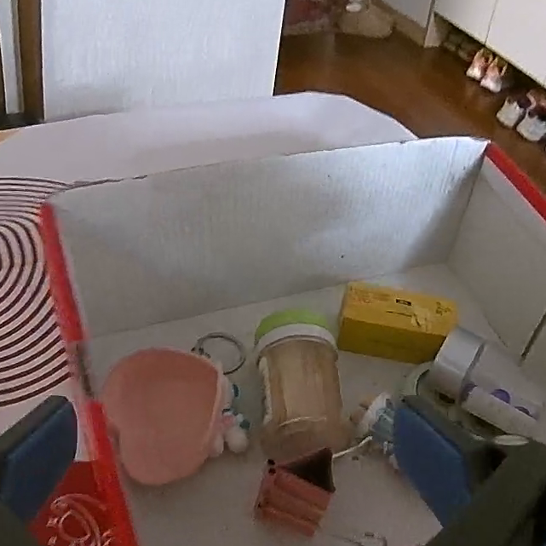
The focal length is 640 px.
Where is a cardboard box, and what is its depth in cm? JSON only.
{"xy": [387, 323], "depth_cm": 37.0}
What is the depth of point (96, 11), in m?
1.149
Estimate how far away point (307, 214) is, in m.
0.380
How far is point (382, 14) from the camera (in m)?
2.663
